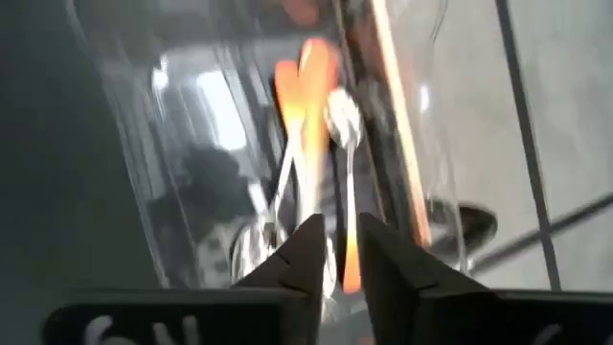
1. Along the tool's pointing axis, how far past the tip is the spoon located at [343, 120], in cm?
15.1 centimeters in the pointing direction.
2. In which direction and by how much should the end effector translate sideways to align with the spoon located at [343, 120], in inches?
0.6 inches right, more or less.
